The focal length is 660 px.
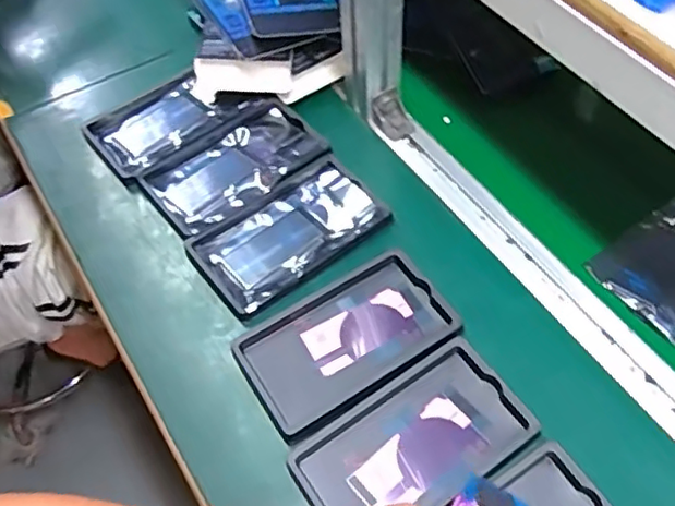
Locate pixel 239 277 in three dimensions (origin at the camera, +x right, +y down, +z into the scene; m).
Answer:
(-0.081, 0.020, 0.553)

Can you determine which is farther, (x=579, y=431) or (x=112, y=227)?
(x=112, y=227)

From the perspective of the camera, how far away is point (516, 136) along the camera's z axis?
0.710 meters

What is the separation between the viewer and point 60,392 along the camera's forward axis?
1176 millimetres

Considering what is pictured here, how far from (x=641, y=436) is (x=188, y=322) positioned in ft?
1.165

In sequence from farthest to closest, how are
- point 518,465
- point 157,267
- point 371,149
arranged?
point 371,149 > point 157,267 > point 518,465

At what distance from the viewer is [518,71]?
2.201ft

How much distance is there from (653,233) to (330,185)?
0.281m

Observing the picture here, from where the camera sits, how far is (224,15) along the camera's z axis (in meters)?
0.678

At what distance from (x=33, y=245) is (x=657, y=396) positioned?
0.691 metres

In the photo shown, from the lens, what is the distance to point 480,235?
581mm

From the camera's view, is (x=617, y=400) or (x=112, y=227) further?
(x=112, y=227)

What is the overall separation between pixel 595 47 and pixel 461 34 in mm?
274

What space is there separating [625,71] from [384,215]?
0.233m

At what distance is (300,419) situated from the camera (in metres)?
0.475

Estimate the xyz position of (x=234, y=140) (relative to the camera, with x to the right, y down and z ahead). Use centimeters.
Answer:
(-9.8, -10.9, 64.6)

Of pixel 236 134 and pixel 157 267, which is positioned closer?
pixel 157 267

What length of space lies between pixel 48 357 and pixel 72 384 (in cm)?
7.3

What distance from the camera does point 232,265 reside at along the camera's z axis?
0.564m

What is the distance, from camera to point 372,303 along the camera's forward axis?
53.6 cm

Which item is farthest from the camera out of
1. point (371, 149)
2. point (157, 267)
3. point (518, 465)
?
point (371, 149)

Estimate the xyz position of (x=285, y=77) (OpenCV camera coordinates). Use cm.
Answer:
(-5.2, -17.6, 66.9)

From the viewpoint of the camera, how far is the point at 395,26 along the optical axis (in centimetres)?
58.3
